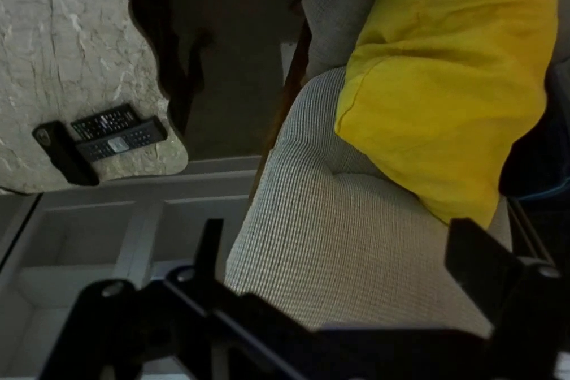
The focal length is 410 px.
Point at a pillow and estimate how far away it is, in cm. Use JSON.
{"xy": [450, 97], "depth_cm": 45.5}
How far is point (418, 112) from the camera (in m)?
0.453
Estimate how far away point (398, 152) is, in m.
0.493
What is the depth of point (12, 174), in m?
0.852
